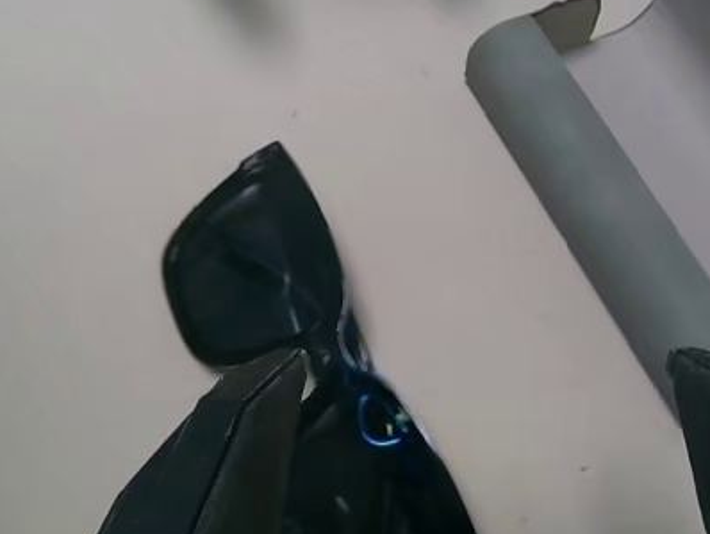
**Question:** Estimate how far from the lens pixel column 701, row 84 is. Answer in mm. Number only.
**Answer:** 256

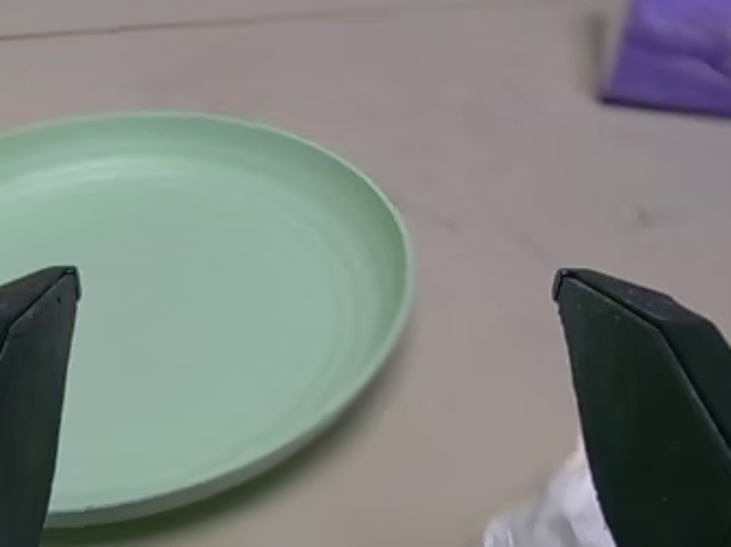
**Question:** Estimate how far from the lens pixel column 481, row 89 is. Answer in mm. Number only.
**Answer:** 408

